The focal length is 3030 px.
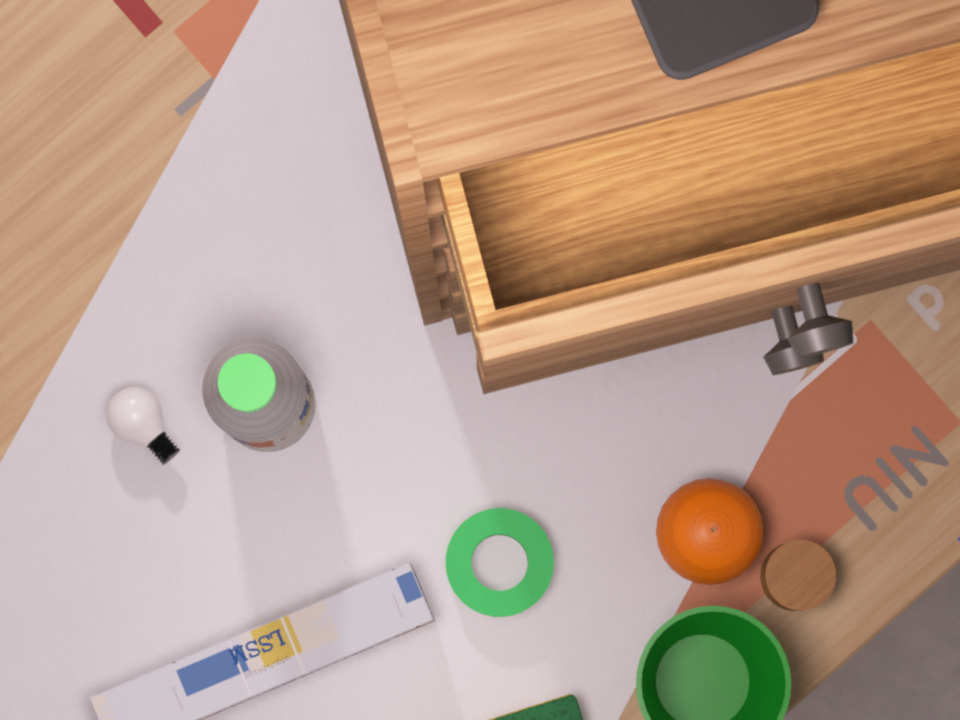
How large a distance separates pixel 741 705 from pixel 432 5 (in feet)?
2.08

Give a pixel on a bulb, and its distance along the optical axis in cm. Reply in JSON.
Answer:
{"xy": [140, 422], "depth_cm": 170.6}

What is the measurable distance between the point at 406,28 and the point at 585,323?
138 mm

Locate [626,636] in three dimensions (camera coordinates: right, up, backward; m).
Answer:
(0.083, -0.158, -1.724)

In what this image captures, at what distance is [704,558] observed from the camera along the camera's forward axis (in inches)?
66.00

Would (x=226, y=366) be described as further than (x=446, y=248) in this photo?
Yes

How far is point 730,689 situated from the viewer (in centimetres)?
171.8

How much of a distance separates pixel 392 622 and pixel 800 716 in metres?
0.97

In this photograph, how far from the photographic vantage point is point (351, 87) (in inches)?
69.03

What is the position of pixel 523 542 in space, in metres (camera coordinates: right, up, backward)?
(0.025, -0.103, -1.710)

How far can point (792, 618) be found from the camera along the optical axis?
1.73 metres

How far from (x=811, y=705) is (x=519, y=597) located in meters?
0.93

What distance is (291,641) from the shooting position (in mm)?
1676

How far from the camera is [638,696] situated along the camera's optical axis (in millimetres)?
1634

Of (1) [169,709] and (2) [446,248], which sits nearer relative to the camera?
(2) [446,248]

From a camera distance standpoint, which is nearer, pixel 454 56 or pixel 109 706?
pixel 454 56

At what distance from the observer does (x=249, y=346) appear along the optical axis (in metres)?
1.62

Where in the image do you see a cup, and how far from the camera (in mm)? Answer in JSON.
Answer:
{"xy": [713, 669], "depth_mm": 1719}

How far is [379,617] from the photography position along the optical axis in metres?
1.68
